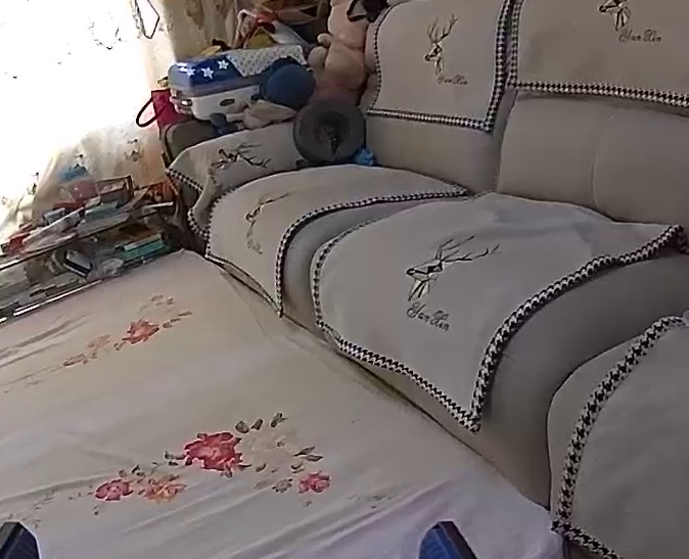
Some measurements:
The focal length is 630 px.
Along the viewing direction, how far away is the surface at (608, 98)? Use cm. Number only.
127.1
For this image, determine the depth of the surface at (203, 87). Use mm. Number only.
2137
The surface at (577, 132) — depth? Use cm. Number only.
134.8
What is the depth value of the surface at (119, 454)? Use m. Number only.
1.210
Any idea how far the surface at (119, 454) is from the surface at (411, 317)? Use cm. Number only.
66.5
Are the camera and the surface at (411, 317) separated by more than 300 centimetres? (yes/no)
no
